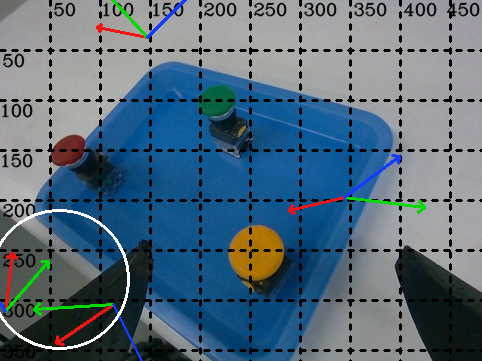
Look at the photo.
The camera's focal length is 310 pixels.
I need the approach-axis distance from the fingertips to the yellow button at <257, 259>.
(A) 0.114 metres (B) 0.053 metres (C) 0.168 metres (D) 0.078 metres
(D) 0.078 metres
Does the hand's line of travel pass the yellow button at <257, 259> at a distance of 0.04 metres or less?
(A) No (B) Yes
(A) No
